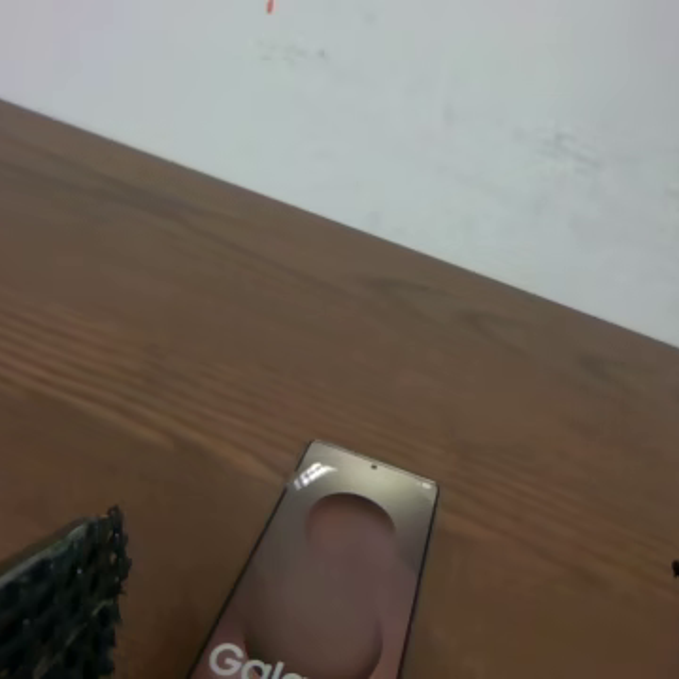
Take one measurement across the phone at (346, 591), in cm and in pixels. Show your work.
Physical size: about 7.9 cm
Edges: (249, 556), (412, 616)
Size in pixels = sqrt((412 - 249)^2 + (616 - 556)^2) = 174 px
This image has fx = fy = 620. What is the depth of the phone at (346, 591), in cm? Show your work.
Depth = focal length * physical size / size in pixels = 620 * 7.9 / 174 = 28.1 cm
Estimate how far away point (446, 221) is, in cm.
60.4
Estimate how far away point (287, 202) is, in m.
0.609
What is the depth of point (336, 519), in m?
0.312
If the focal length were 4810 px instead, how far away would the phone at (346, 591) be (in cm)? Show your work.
Depth = focal length * physical size / size in pixels = 4810 * 7.9 / 174 = 218.4 cm
